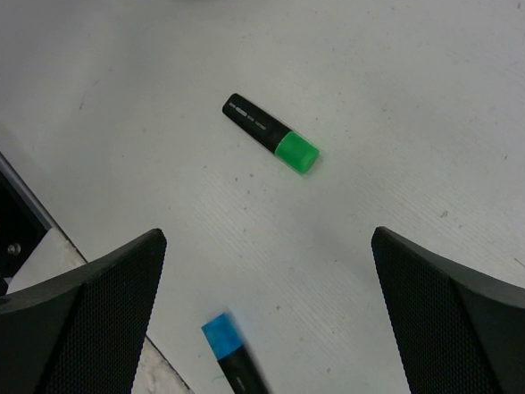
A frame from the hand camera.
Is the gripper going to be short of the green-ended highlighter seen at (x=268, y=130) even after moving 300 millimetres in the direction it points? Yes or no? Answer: no
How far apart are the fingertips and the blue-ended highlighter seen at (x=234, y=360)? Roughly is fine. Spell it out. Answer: two hundred two millimetres
